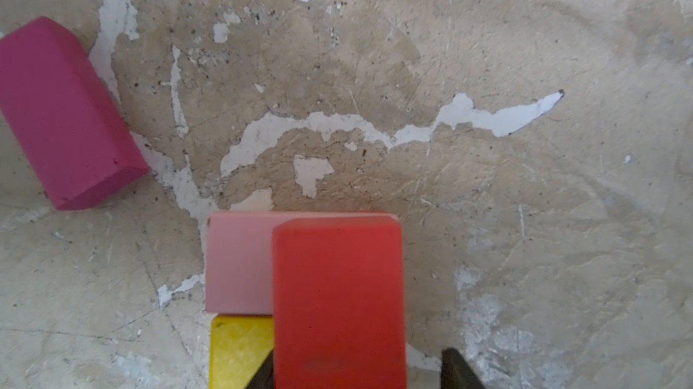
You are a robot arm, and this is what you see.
From the camera's viewpoint, does the red brick seen at [338, 299] sit closer or farther than the magenta brick seen at [61, 115]?
Answer:
closer
Based on the image, should the gripper go left or right to retreat from the magenta brick seen at [61, 115]?
Answer:
right
Judging by the photo, are the gripper fingertips left of the pink block seen at [238, 268] or right of it?
Answer:
right
